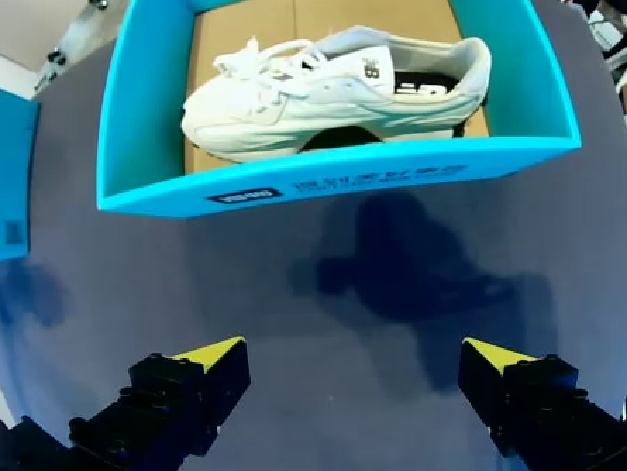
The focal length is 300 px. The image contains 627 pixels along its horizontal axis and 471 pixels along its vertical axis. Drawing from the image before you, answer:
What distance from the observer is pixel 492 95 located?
25.3 centimetres

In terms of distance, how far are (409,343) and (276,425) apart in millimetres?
195

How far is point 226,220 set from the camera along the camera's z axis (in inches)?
12.46

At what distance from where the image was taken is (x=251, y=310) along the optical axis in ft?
1.033

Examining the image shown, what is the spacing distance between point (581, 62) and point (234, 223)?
563 millimetres

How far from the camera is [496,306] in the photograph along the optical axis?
28.5cm

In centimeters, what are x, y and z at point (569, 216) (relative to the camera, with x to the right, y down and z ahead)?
(32.1, -2.5, 27.1)

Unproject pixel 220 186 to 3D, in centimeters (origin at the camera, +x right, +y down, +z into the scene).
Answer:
(-6.3, -3.2, 19.1)

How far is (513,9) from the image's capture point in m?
0.166

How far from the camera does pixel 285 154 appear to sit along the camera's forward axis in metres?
0.266

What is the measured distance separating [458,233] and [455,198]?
38 mm

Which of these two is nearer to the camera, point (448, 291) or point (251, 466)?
point (448, 291)

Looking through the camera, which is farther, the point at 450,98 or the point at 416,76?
the point at 416,76

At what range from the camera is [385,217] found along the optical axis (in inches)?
11.73

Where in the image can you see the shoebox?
(337, 178)

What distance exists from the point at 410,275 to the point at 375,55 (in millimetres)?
215

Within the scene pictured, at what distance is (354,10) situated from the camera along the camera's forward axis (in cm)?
29.5

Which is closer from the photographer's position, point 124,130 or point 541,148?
point 541,148
